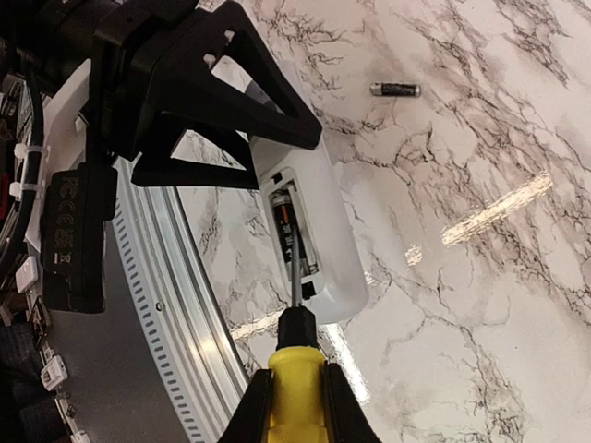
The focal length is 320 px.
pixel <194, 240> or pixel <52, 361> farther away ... pixel <52, 361>
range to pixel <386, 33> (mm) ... 250
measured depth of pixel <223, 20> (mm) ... 115
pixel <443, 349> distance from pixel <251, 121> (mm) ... 215
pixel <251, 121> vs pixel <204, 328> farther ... pixel <204, 328>
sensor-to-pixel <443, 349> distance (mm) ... 213
